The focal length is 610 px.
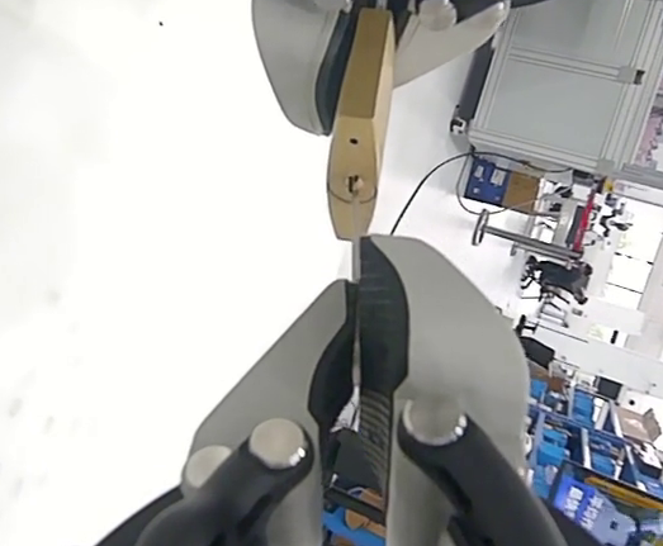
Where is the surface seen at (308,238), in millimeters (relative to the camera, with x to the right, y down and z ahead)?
(-11, -27, 460)

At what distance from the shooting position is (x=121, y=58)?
25.2 cm

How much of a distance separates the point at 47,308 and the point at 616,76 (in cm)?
281.9

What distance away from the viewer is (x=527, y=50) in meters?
2.74

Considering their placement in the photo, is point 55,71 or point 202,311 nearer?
point 55,71

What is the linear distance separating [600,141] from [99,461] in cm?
271.6

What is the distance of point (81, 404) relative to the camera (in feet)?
0.96

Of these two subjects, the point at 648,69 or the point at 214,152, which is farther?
the point at 648,69

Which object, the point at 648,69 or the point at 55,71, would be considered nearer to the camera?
the point at 55,71

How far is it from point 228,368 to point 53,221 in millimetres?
190

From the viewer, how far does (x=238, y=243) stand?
1.229 feet

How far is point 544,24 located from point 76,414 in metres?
2.90

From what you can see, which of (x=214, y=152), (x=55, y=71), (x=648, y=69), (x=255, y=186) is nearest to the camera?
(x=55, y=71)

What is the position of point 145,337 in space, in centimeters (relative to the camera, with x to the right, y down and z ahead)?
(-9.4, 3.3, 32.0)

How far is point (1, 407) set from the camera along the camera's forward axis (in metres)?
0.25

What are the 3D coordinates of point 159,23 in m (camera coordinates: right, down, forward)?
(-0.072, -0.110, 0.264)

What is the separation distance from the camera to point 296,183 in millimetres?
416

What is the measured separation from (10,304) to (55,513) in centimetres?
12.1

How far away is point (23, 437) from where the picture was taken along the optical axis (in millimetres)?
265

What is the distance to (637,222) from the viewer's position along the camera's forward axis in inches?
239.55

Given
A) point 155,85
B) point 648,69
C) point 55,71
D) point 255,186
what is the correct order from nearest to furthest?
1. point 55,71
2. point 155,85
3. point 255,186
4. point 648,69

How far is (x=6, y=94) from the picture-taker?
21.3 centimetres
